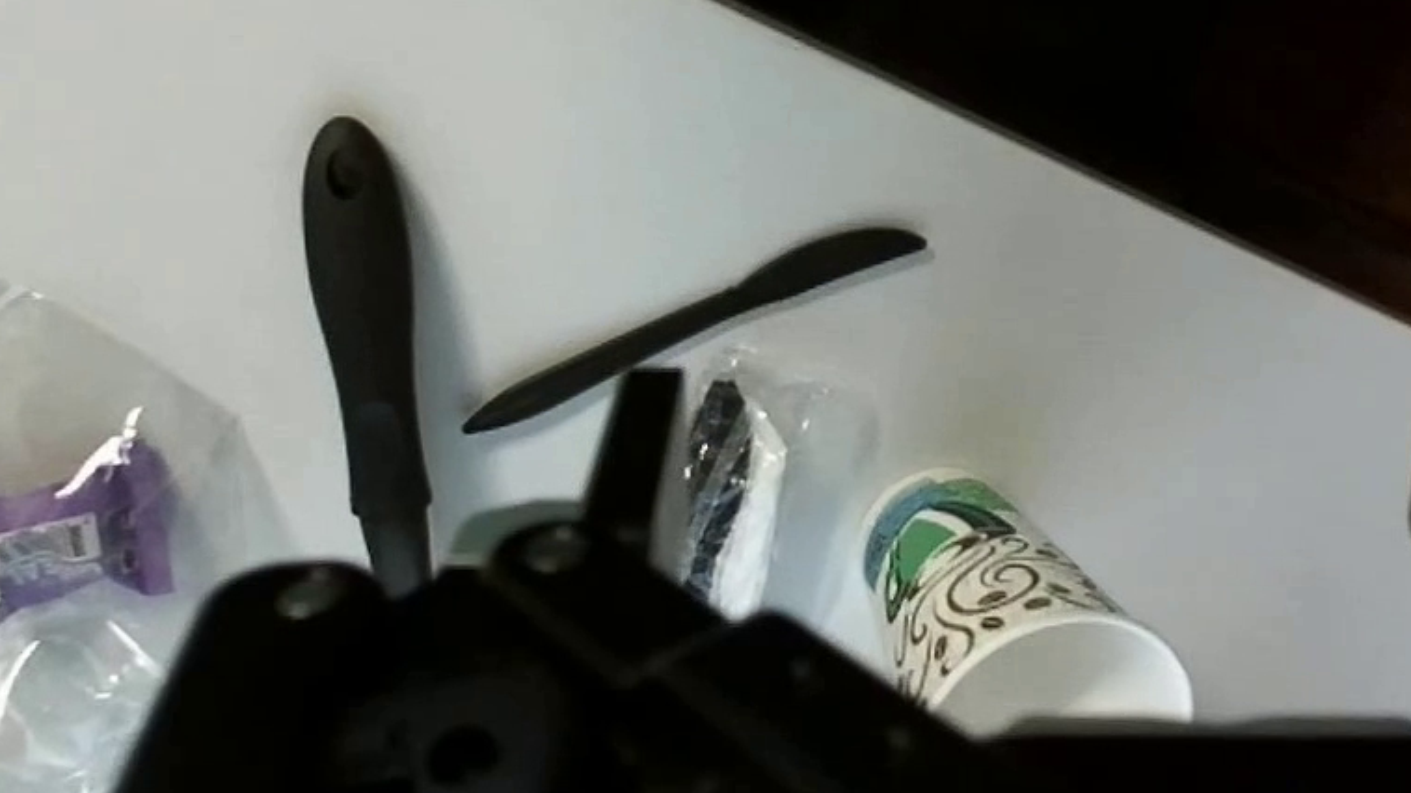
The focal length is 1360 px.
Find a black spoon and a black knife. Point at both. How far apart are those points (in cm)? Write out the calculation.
Black spoon: at (365, 311), depth ≈ 40.0 cm
Black knife: at (706, 317), depth ≈ 45.0 cm
Gap across the image ≈ 9.7 cm
Depth gap = 45.0 - 40.0 = 5.0 cm
Straight-line distance = √(gap across the image² + depth gap²) = √(9.7² + 5.0²) = 10.9 cm
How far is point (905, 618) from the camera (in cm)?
43.7
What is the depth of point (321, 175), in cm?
39.3
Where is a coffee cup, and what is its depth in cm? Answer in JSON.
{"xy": [983, 587], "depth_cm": 42.0}
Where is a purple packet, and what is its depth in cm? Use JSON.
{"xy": [77, 540], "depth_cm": 41.4}
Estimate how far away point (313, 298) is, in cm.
40.3
